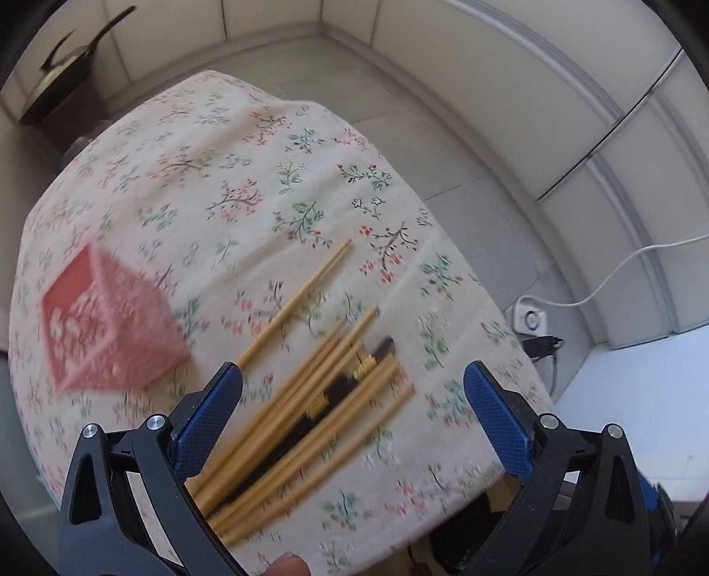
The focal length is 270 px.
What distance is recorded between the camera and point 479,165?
0.647 metres

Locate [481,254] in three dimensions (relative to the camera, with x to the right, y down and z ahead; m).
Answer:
(0.283, -0.079, 0.559)

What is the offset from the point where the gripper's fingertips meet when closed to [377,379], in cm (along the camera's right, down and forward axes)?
(1.8, 3.4, 7.0)

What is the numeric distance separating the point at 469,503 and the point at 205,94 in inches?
22.78

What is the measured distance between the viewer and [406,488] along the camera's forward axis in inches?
6.93

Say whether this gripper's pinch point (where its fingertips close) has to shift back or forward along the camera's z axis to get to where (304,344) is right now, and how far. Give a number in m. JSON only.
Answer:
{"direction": "forward", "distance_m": 0.073}

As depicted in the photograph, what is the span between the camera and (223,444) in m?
0.172

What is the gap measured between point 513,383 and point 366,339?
146 millimetres

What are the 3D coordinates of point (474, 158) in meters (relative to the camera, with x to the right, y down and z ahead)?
(0.339, -0.369, 0.653)

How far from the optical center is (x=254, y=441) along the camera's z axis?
17.2 cm

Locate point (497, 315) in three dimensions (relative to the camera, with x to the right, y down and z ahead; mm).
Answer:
(134, 24, 230)

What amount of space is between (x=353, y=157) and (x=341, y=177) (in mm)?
31

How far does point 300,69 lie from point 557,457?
3.501 ft

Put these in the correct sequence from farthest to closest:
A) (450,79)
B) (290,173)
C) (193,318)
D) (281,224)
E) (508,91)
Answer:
(450,79) → (508,91) → (290,173) → (281,224) → (193,318)

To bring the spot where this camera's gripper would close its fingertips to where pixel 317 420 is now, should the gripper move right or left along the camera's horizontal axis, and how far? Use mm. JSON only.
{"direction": "left", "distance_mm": 27}

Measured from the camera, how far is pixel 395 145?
62.3 cm

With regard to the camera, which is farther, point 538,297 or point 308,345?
point 538,297

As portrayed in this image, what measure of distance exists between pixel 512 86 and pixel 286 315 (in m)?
0.634

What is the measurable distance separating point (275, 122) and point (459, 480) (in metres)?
0.416

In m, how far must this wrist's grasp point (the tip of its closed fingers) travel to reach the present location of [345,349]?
0.075

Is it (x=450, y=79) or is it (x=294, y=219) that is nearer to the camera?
(x=294, y=219)

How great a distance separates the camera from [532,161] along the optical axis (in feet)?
1.549

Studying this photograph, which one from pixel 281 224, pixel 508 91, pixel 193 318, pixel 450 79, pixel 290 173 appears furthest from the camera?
pixel 450 79

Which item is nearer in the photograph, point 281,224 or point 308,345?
point 308,345

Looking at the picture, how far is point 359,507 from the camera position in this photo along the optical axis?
0.167 metres

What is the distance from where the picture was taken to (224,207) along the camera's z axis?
228mm

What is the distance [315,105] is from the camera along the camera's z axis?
290 millimetres
